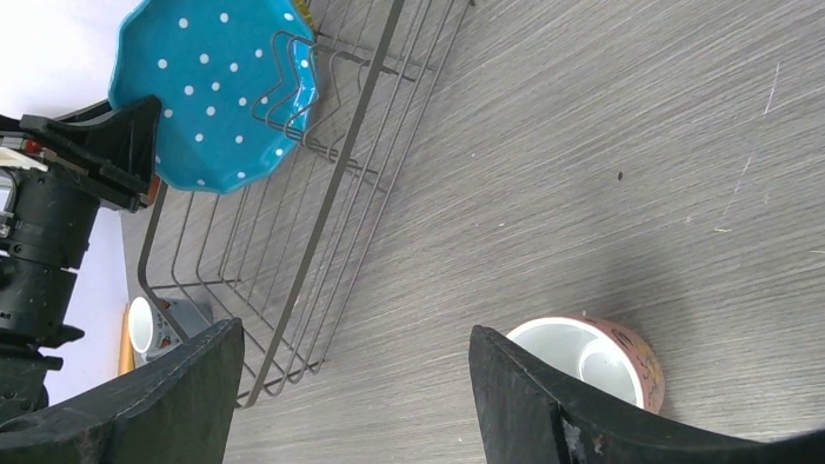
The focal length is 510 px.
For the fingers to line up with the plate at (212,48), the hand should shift 128 mm left.
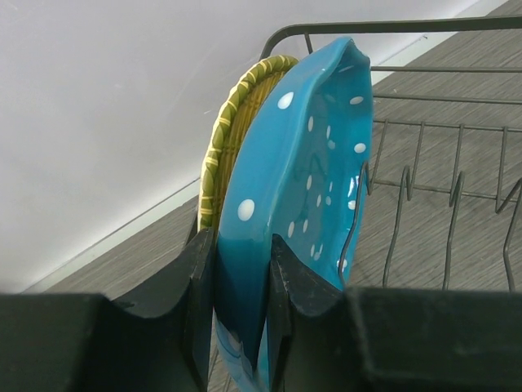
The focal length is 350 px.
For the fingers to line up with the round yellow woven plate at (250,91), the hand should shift 6 mm right.
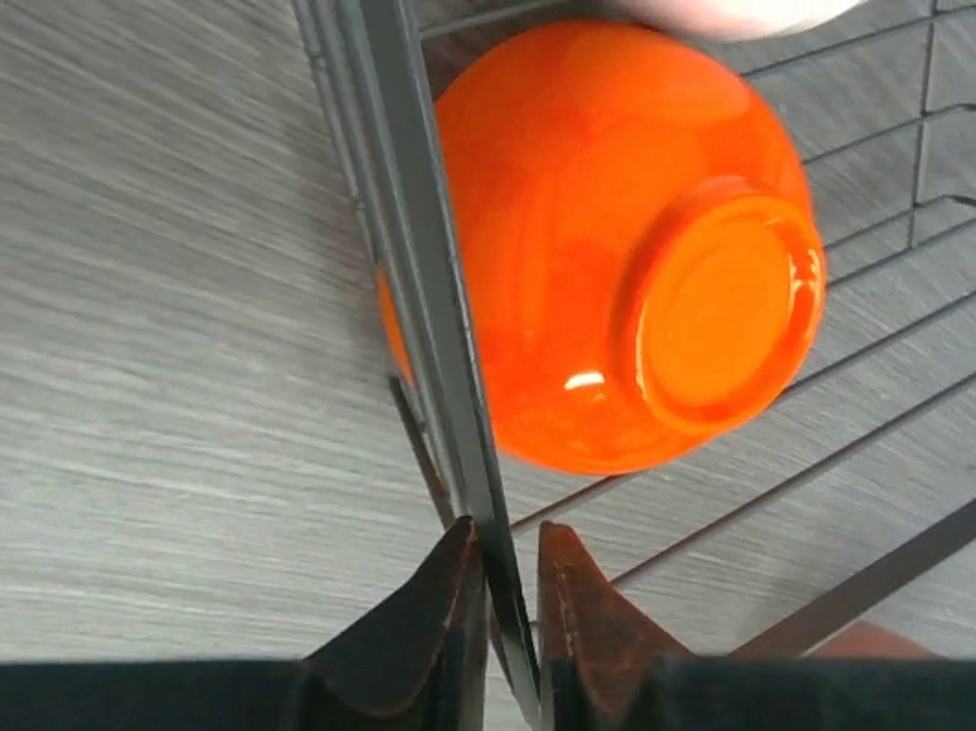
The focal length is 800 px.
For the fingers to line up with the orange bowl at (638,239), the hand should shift 26 mm right.
